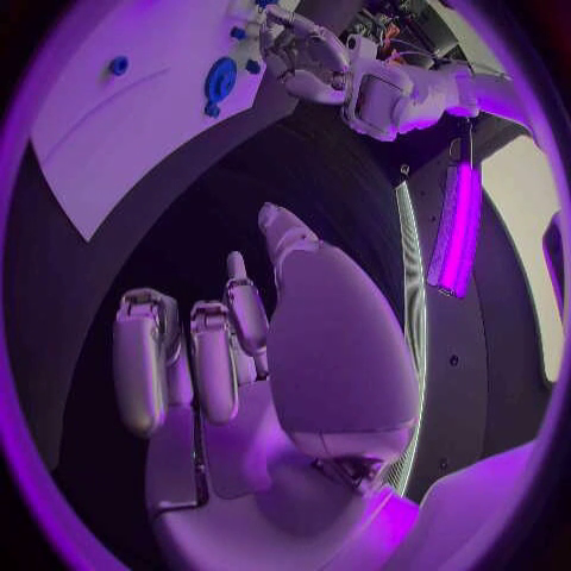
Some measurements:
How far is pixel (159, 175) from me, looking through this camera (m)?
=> Roughly 0.196 m from the viewpoint.
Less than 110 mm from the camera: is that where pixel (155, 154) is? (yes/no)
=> No.
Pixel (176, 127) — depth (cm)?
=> The depth is 15.8 cm.
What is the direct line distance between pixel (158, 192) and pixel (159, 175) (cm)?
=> Close to 2.9 cm.
